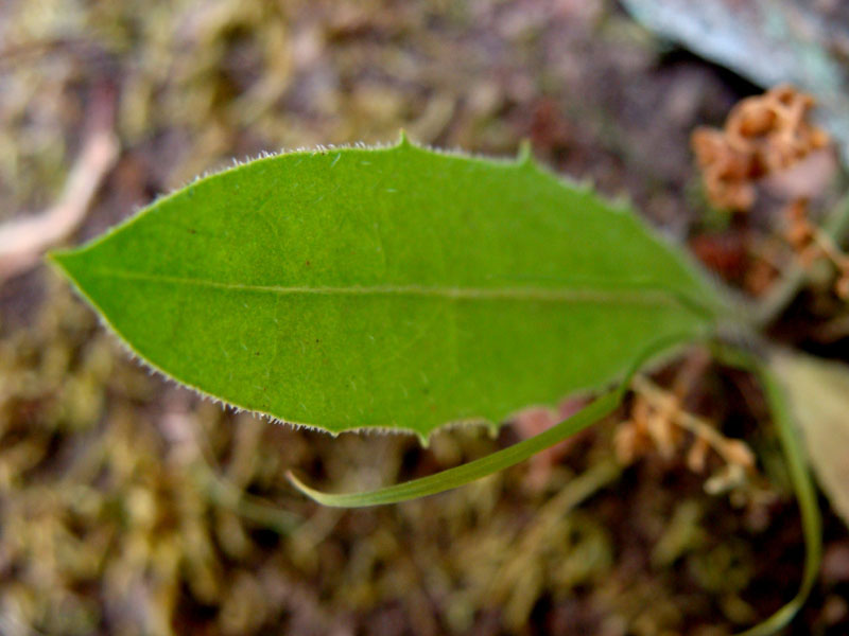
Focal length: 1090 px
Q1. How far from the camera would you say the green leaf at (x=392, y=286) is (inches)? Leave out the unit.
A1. 2.6

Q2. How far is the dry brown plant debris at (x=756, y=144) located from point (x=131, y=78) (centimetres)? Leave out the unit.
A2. 6.0

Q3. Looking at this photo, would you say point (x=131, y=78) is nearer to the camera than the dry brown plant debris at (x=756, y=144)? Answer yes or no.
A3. no

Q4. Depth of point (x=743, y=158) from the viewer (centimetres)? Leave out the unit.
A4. 8.1

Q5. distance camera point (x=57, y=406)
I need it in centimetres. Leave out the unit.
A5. 9.9

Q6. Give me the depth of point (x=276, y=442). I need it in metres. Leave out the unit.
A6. 0.095

